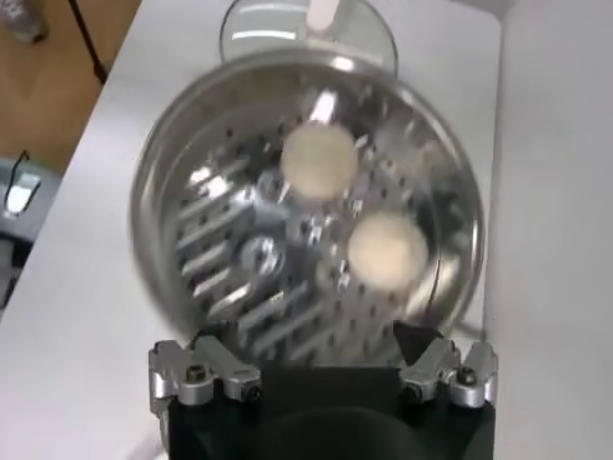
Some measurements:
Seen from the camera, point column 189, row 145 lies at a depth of 402 mm.
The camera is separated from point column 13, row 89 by 1349 mm.
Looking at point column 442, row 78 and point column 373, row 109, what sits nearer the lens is point column 373, row 109.
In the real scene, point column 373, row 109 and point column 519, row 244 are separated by 287 mm, point to point.
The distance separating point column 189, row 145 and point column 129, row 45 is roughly 315 mm.
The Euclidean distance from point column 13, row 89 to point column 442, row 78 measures 1391 mm.
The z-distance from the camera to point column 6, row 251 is 922 mm.
